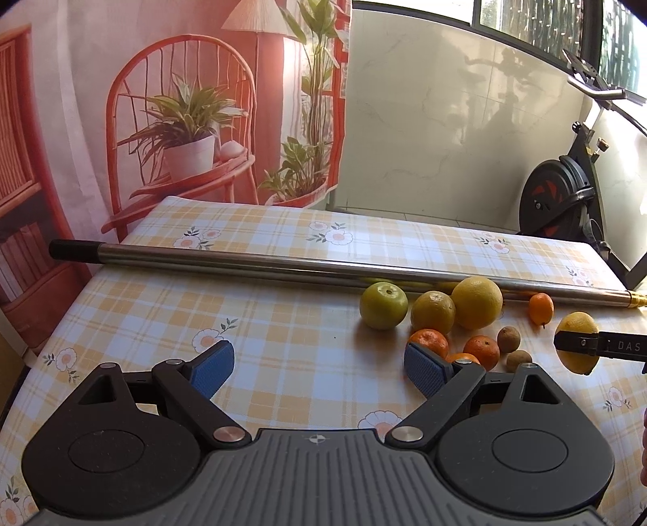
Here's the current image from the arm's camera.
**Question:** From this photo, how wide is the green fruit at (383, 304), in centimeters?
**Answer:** 4.6 cm

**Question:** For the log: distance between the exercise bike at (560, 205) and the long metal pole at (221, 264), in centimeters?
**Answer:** 127.0 cm

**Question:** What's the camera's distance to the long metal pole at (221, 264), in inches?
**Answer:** 13.0 in

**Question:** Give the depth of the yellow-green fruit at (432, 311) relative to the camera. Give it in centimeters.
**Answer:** 27.0 cm

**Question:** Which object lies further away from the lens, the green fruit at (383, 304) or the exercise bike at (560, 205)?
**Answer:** the exercise bike

